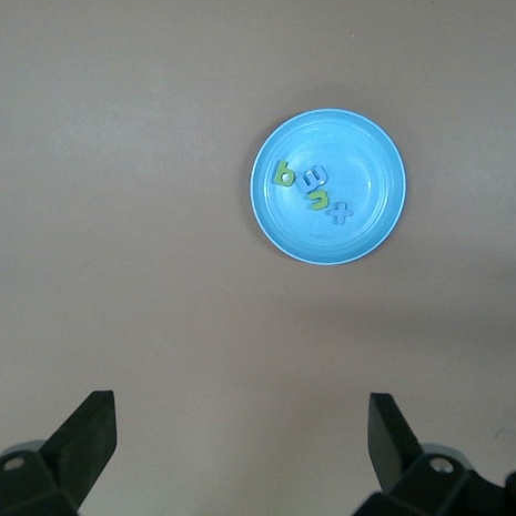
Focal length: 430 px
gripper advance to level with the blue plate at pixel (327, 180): 16.5 in
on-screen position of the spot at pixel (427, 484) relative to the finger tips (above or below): Below
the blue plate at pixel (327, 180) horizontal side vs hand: Right
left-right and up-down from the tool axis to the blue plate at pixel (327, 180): 3.5 in right, 4.9 in up
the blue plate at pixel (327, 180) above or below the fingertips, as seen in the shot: Above
